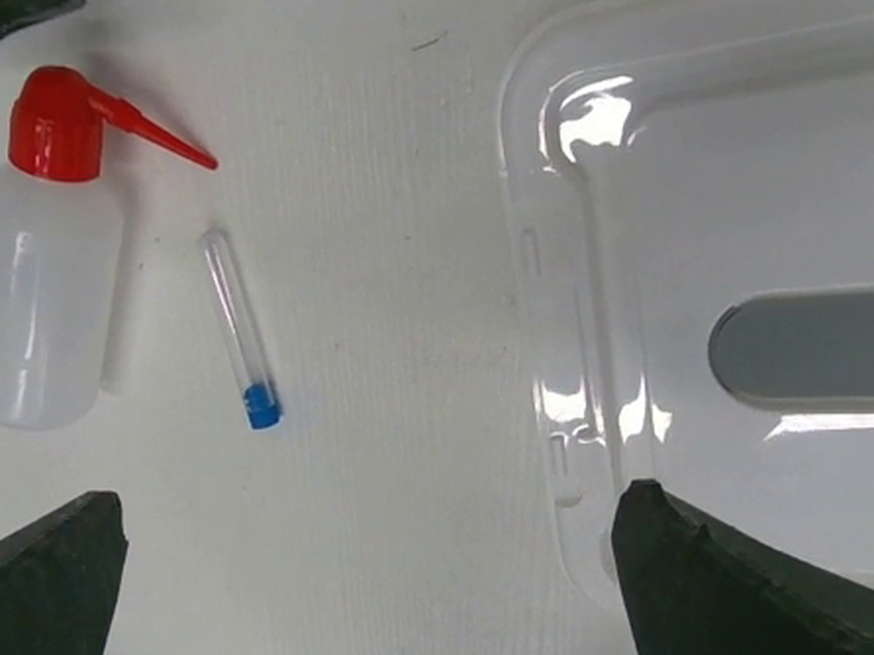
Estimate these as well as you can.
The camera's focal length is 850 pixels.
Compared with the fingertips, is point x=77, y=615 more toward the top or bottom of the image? bottom
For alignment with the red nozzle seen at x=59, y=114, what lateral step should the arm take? 11.5 centimeters left
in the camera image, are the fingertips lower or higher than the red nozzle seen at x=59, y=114 lower
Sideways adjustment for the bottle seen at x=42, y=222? 12.7 centimeters left
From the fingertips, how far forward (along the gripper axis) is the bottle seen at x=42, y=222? ~17.8 centimeters
